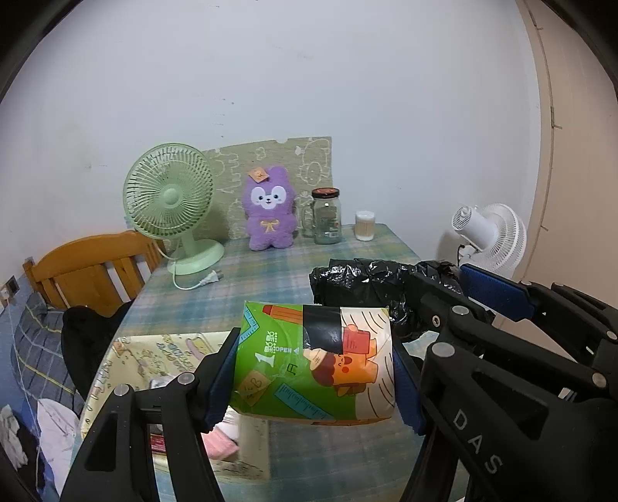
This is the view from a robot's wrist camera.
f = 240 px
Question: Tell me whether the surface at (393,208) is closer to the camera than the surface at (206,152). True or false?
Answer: False

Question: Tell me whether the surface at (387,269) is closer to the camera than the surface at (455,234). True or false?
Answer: True

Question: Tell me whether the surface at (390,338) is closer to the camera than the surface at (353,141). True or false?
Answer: True

